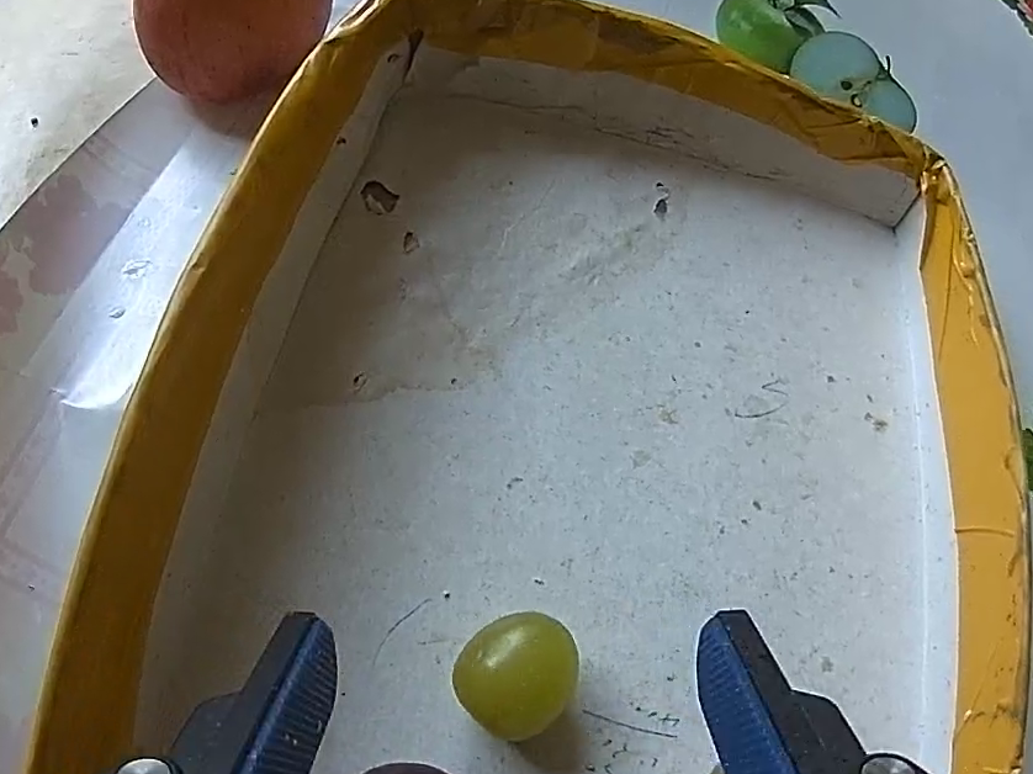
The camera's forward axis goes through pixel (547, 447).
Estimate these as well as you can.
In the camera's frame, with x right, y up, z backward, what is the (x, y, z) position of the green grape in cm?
[0.0, -4.8, -14.3]

